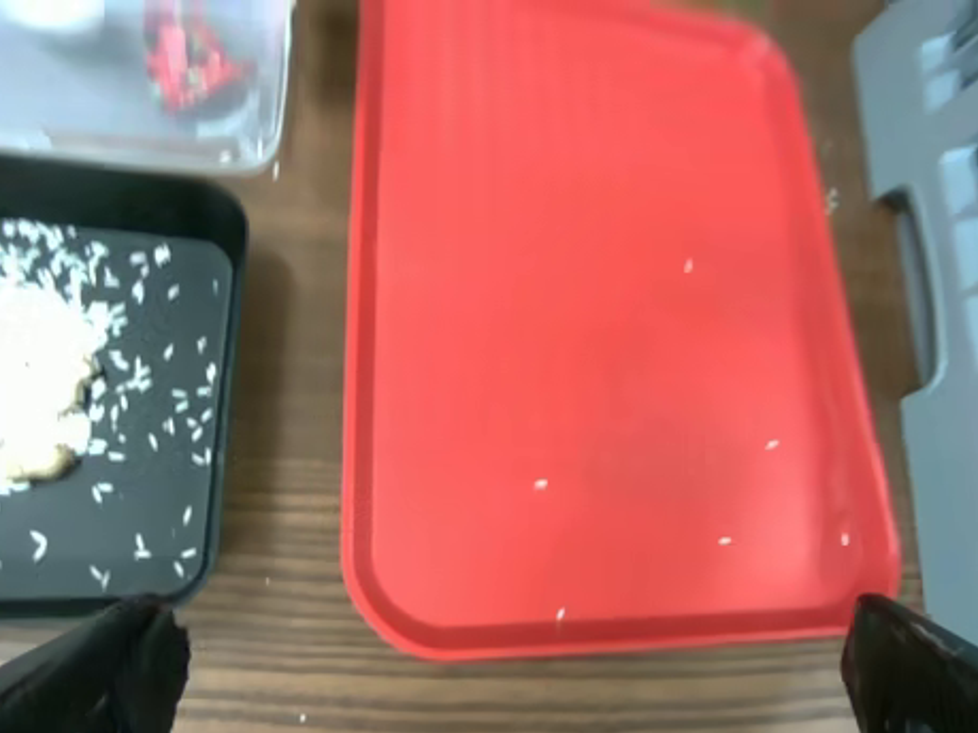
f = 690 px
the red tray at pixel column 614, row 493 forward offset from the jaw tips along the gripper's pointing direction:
0.223 meters
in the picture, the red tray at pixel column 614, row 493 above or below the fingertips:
Above
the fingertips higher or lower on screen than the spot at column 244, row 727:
Higher
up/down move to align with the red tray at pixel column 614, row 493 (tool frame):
Down by 0.132 meters
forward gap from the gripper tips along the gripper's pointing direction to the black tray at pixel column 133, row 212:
0.246 meters
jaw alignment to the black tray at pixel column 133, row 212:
Left by 0.174 meters and up by 0.005 meters
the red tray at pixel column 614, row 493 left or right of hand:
Right
